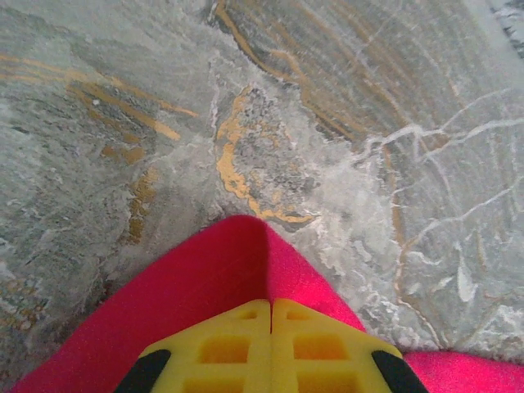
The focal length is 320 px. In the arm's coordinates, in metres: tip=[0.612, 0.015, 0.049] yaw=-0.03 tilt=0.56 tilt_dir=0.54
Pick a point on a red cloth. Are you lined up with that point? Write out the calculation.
Red cloth: at (205, 278)
Spot straight below the gripper: (252, 299)
Gap right in the image ≈ -0.014 m
Gap up in the image ≈ 0.009 m
Image right, in the arm's axes = (cos(yaw), sin(yaw)) = (cos(-0.03), sin(-0.03)) = (1.000, -0.030)
Image up, in the arm's axes = (-sin(yaw), cos(yaw)) = (0.030, 1.000)
Move = gap right × image right + gap up × image up = -0.014 × (1.000, -0.030) + 0.009 × (0.030, 1.000) = (-0.014, 0.009) m
Target = tip + move = (0.612, 0.015) + (-0.014, 0.009) = (0.598, 0.024) m
Distance to move = √((-0.014)² + 0.009²) = 0.017 m
Lined up (within 0.02 m)? 0.017 < 0.02, so yes
